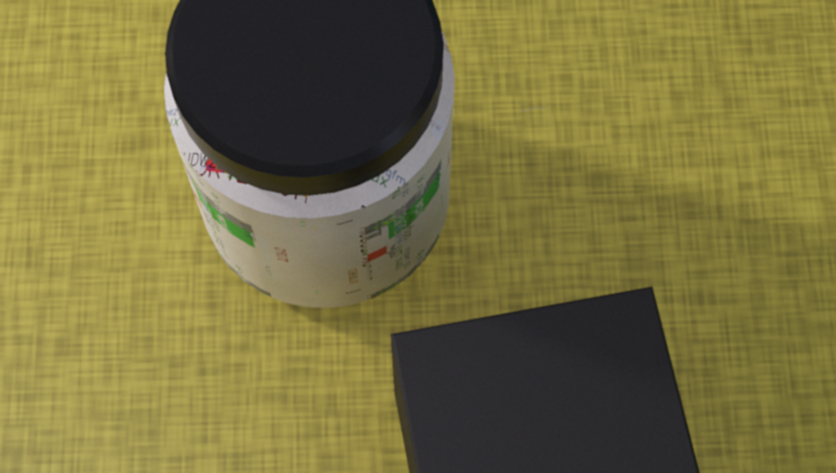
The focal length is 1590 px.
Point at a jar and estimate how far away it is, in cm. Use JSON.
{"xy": [314, 139], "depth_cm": 35.4}
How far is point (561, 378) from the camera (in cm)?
37.3
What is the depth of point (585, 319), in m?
0.38
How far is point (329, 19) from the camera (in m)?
0.36
